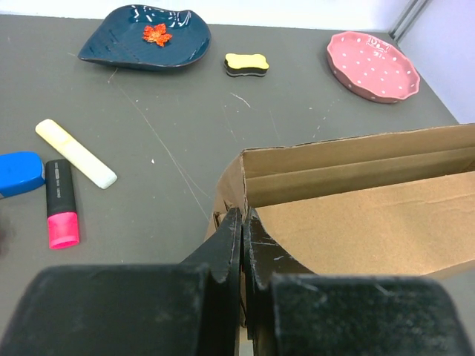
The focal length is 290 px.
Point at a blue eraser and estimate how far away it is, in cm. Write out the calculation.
Pixel: (22, 168)
Edges: (22, 152), (22, 192)
Size in the image = 192 - 152 = 40 px
Real size ≈ 4.5 cm
Depth = focal length · real size / size in the image = 290 · 4.5 / 40 = 32.6 cm
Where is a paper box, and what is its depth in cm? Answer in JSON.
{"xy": [378, 204], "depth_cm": 18.6}
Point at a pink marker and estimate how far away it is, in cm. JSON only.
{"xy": [63, 229], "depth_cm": 29.1}
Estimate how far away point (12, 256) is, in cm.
28.2
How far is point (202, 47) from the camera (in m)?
0.47
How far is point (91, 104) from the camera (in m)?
0.40
